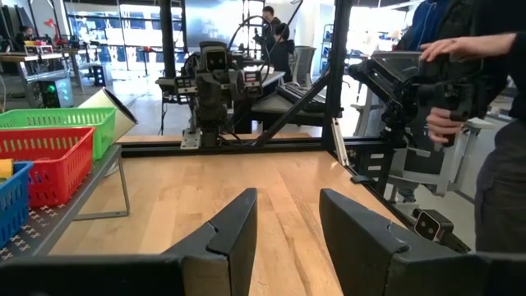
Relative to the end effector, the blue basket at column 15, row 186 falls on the left.
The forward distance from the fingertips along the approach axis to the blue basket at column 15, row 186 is 107 millimeters.
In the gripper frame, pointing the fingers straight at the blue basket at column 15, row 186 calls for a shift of 227 millimeters to the left and 52 millimeters down.
